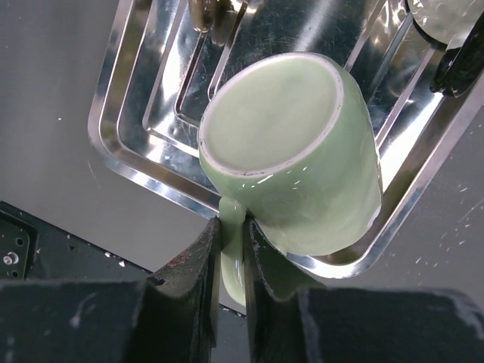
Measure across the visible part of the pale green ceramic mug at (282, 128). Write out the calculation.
Actual size: about 10.2 cm
Edges: (269, 57), (307, 254)
Size in the image = sqrt((307 - 269)^2 + (254 - 57)^2) = 201 px
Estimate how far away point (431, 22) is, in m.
0.190
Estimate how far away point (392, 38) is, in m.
0.197
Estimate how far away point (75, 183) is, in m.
0.276
